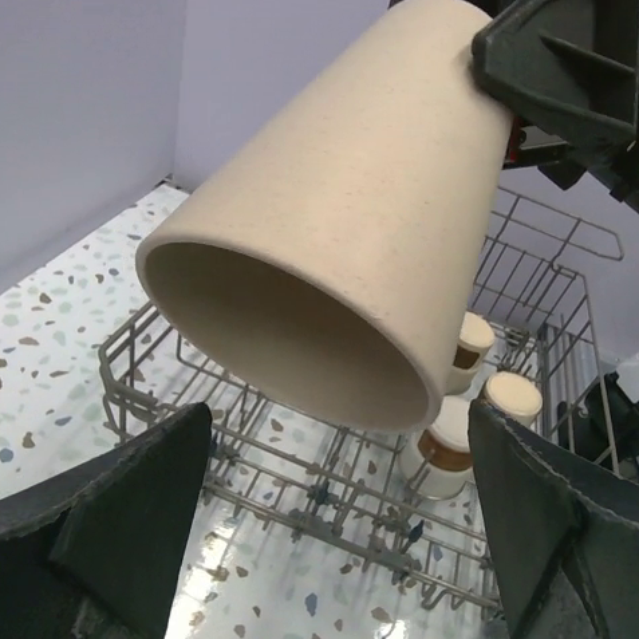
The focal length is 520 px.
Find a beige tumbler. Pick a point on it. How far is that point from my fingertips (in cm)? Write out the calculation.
Where the fingertips would meet: pixel (339, 408), depth ≈ 14.8 cm
Beige tumbler: pixel (314, 267), depth ≈ 9.9 cm
Ahead = object depth - fingertip depth = 9.9 - 14.8 = -4.9 cm
Right of the fingertips ≈ -0.2 cm
Down from the fingertips ≈ -3.5 cm
Straight-line distance = √(ahead² + right² + down²) = √((-4.9)² + (-0.2)² + (-3.5)²) = 6.0 cm
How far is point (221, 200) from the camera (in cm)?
11.0
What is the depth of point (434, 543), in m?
0.546
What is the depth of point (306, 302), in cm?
17.2
